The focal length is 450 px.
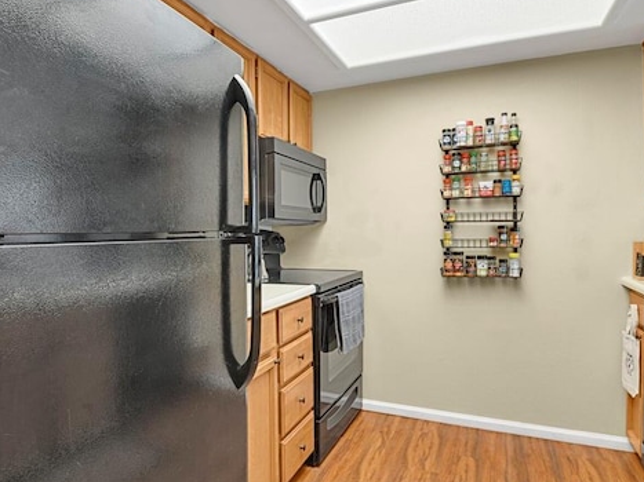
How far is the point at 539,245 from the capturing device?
274cm

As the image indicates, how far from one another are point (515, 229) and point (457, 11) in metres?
1.28

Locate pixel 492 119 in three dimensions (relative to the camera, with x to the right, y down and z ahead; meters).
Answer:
(1.01, -0.73, 2.76)

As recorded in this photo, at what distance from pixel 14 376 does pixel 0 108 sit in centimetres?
33

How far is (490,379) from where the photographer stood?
2842 mm

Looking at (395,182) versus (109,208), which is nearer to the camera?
(109,208)

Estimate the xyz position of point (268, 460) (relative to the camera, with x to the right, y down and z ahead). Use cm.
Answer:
(-23, 92, 186)

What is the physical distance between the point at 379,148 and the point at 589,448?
213 cm

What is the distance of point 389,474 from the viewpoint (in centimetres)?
227

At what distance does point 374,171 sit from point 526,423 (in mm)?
1797

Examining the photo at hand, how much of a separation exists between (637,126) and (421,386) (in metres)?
1.94

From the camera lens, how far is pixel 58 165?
1.89 feet

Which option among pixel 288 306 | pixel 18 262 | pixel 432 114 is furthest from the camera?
pixel 432 114

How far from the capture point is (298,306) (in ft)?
7.03

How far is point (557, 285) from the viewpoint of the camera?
272 centimetres

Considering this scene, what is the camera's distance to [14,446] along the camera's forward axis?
528 millimetres

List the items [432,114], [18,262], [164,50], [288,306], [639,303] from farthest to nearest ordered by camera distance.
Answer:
1. [432,114]
2. [639,303]
3. [288,306]
4. [164,50]
5. [18,262]

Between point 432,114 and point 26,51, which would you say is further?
point 432,114

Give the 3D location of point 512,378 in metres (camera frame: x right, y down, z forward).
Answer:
(1.14, 0.83, 2.80)

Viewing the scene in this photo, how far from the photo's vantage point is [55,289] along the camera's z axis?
1.89 feet

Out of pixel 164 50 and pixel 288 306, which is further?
pixel 288 306

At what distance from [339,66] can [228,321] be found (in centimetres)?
210

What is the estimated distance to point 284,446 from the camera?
1986mm
